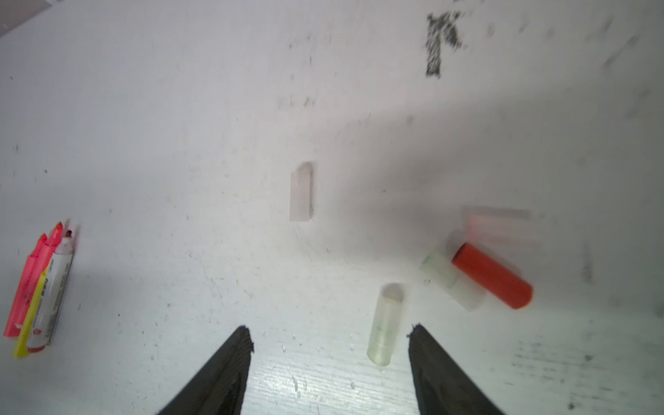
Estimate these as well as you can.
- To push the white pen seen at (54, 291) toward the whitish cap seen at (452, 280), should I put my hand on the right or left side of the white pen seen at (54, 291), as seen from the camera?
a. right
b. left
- b
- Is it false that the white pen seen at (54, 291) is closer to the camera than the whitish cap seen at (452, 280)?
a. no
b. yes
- b
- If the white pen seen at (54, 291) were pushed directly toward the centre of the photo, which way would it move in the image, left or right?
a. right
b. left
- a
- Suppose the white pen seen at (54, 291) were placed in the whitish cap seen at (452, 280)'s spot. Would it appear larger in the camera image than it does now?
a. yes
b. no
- a
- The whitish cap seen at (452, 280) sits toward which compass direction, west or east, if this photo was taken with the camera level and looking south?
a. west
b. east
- a
